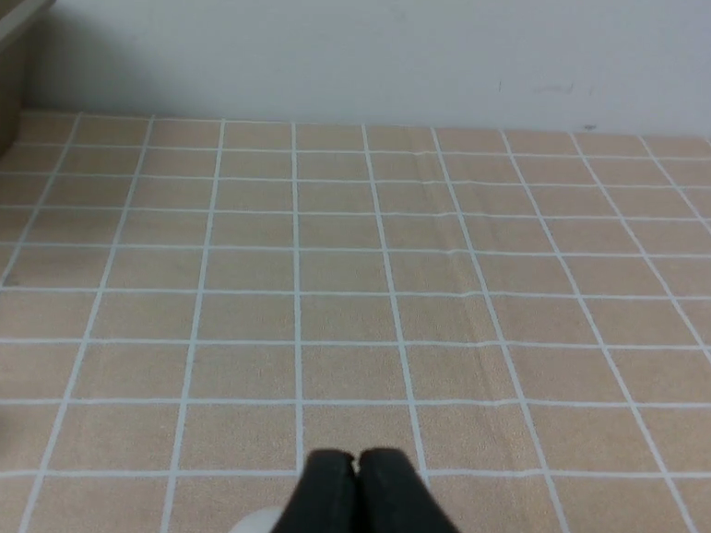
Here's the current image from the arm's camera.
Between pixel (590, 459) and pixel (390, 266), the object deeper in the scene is pixel (390, 266).
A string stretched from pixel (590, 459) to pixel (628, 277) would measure 14.3 cm.
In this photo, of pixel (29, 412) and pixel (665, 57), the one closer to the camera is pixel (29, 412).
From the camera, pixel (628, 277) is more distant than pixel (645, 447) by 10.5 cm.
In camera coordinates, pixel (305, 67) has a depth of 56.7 cm.
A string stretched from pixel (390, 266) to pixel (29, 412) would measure 19.4 cm.
